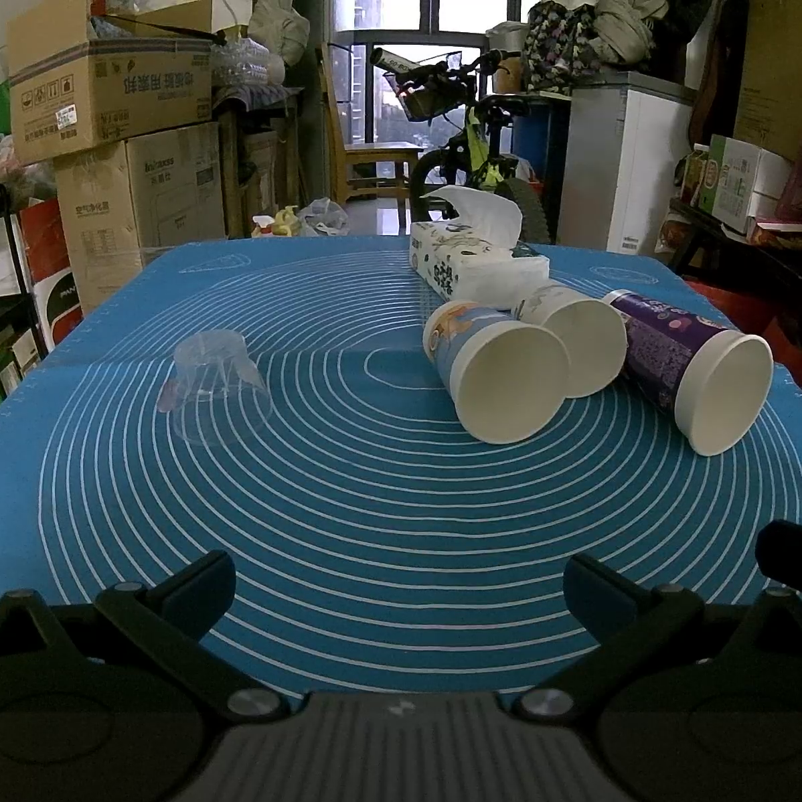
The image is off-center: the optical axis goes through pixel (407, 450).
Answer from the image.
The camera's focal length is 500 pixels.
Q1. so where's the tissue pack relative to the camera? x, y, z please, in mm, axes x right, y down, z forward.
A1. (42, -149, 397)

